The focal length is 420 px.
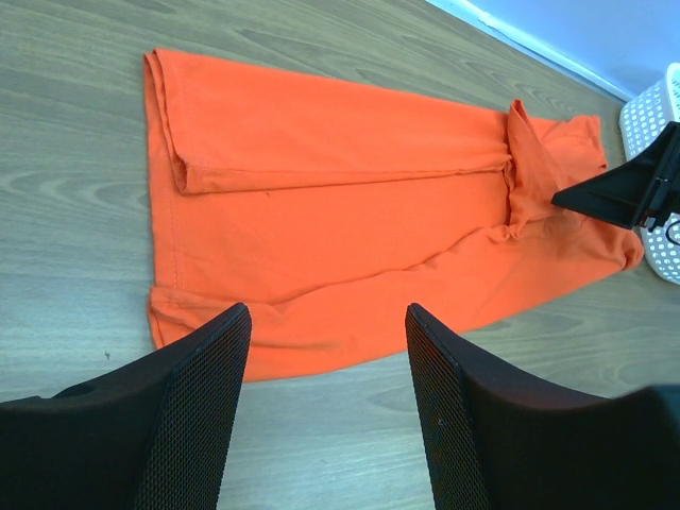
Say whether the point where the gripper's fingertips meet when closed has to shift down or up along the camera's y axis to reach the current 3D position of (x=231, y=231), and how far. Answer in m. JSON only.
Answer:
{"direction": "up", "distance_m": 0.039}

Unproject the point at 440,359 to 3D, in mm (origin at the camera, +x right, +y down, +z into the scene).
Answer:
(22, 23, 95)

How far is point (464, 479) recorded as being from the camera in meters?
0.08

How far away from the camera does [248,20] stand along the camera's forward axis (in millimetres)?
366

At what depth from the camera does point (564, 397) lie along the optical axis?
6.6 centimetres

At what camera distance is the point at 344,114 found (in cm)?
39.0

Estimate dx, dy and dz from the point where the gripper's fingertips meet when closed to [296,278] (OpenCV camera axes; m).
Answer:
(-0.031, -0.002, 0.182)

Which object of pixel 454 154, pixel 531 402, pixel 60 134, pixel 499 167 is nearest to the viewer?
pixel 531 402

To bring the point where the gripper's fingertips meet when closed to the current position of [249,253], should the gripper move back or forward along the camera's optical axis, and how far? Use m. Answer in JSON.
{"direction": "forward", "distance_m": 0.167}

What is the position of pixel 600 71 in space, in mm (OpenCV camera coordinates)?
(433, -318, 690)

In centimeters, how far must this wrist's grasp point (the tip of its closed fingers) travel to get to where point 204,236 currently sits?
18.3

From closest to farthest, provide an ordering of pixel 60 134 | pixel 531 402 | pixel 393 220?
1. pixel 531 402
2. pixel 60 134
3. pixel 393 220

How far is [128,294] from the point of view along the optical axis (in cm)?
27.1

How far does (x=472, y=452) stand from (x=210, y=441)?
6.6 cm

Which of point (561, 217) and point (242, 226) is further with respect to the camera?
point (561, 217)

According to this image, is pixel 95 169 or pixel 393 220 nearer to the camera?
pixel 95 169

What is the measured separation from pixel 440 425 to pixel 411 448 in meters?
0.28

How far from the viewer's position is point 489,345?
425 mm

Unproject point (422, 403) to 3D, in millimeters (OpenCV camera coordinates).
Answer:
(22, 40, 116)

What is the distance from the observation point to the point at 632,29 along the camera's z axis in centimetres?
60.7

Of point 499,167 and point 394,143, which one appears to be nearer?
point 394,143

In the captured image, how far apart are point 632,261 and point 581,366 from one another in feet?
0.61

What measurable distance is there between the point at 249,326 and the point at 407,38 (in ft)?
1.43

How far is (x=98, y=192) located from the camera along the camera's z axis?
10.85 inches

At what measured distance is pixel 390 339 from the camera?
35.5 centimetres

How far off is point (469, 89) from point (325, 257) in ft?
1.00

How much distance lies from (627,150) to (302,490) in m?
0.69
